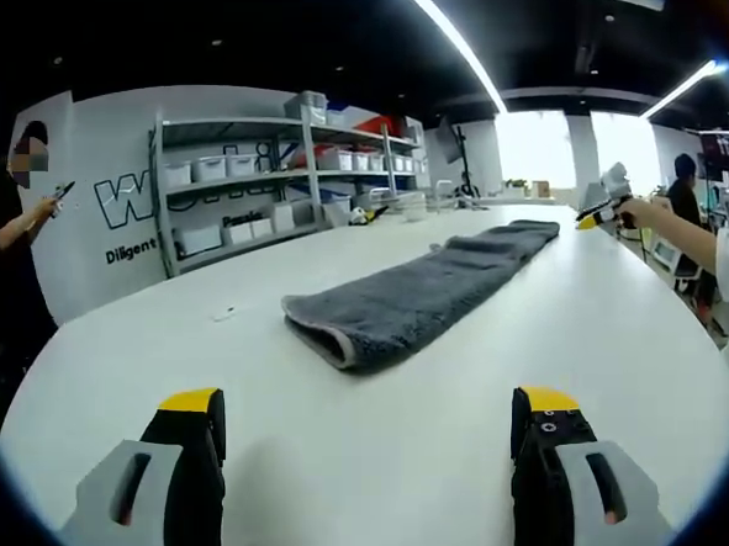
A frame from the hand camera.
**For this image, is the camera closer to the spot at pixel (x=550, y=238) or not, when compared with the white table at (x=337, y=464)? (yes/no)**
no

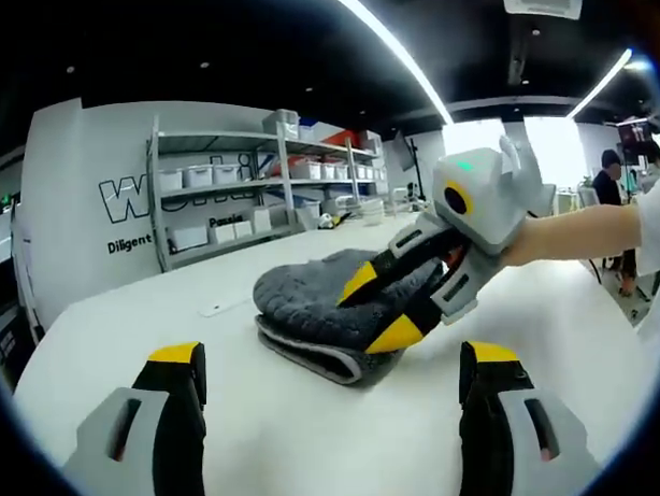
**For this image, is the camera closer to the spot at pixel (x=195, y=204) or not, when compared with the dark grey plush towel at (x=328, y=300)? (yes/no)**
no

